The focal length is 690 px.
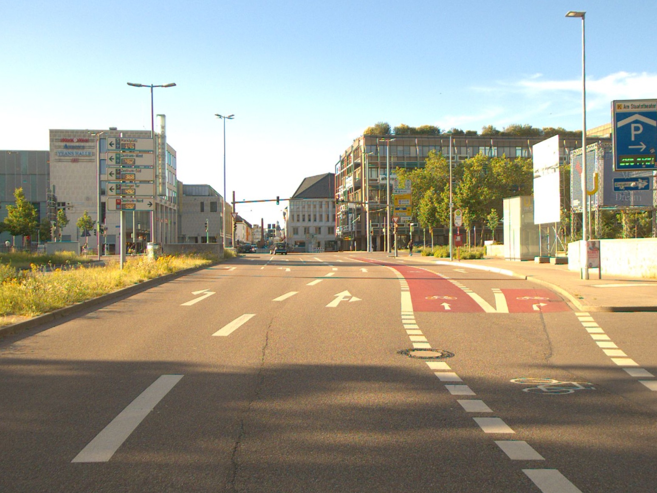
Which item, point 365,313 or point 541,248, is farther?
point 541,248

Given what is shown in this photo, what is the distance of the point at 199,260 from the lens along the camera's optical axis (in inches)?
1489

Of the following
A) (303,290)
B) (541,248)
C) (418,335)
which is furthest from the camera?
(541,248)

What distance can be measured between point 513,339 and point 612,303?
15.7 feet

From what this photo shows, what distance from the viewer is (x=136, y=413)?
19.9ft

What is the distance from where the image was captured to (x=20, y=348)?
30.8ft

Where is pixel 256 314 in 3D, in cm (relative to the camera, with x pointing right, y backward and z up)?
(-142, -1361, -128)

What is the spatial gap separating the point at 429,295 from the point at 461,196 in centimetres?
3839

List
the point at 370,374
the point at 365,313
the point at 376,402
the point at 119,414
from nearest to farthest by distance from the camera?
the point at 119,414 < the point at 376,402 < the point at 370,374 < the point at 365,313

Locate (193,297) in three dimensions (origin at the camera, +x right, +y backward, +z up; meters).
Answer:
(-3.40, -17.30, -1.23)

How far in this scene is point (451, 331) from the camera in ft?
37.7

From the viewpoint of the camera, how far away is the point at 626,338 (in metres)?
10.5

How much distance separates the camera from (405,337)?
419 inches

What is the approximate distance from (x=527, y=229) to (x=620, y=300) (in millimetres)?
31970

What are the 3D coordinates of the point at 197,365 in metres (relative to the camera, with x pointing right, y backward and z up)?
(-1.56, -8.22, -1.35)

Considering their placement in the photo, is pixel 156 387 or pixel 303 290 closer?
pixel 156 387

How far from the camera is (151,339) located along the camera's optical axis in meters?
10.2

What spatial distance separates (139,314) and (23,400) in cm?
703

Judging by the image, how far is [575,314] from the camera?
1325 cm

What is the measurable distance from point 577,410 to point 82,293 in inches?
500

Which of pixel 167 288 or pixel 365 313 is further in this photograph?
pixel 167 288

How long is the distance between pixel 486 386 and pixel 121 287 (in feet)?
44.3

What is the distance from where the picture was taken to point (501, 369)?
324 inches
